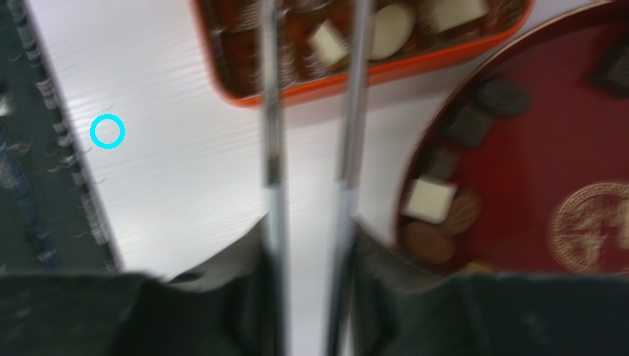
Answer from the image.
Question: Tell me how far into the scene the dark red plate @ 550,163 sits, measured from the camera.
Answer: 8.9 inches

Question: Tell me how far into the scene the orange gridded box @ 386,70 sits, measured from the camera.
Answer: 7.3 inches

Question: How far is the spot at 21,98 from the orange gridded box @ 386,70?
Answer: 12.1 inches

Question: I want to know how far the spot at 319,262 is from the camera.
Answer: 10.4 inches

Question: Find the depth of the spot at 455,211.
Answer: 8.8 inches

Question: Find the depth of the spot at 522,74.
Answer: 8.6 inches

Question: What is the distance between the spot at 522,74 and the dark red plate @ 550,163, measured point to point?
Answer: 2.6 inches

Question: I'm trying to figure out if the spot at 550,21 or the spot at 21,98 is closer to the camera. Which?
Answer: the spot at 550,21

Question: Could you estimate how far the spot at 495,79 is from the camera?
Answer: 8.3 inches

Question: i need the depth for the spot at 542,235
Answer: 9.2 inches

